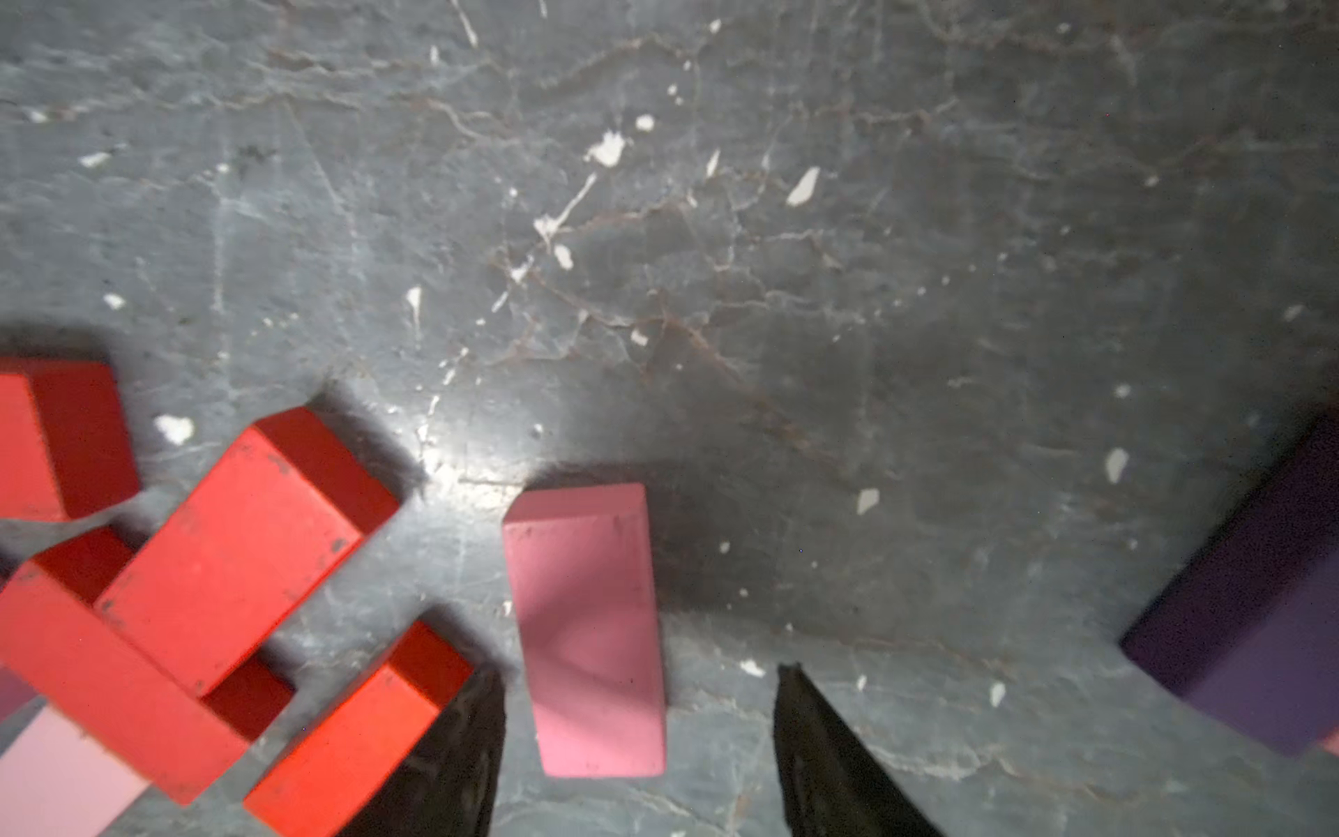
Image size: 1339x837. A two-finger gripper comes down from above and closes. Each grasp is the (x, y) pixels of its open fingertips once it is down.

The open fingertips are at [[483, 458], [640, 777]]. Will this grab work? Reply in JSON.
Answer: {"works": true}

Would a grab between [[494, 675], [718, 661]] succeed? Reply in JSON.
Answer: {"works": true}

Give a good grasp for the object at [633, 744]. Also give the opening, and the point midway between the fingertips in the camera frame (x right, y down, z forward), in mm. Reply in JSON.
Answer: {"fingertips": [[489, 626], [710, 620]], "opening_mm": 52, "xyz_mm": [-11, 44, 110]}

